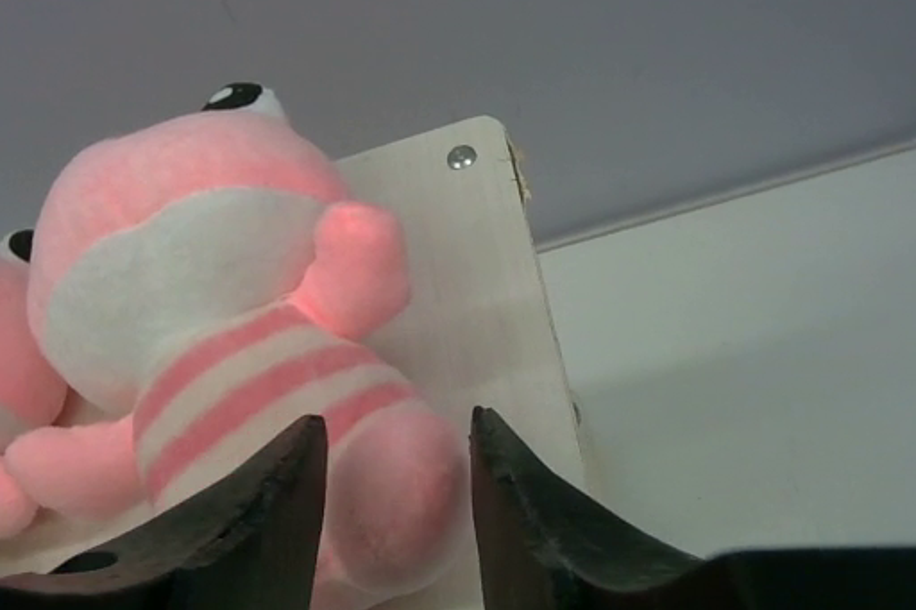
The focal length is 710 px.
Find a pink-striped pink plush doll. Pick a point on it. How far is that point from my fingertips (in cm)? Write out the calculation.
Where the fingertips would meet: at (397, 427), depth ≈ 14.9 cm
Pink-striped pink plush doll: at (213, 278), depth ≈ 18.6 cm
Ahead = object depth − fingertip depth = 18.6 − 14.9 = 3.7 cm
Right of the fingertips ≈ -4.9 cm
Down from the fingertips ≈ -3.4 cm
Distance = √(ahead² + right² + down²) = √(3.7² + (-4.9)² + (-3.4)²) = 7.0 cm
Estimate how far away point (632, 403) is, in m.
0.574
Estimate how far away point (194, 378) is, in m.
0.181
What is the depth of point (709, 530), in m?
0.511
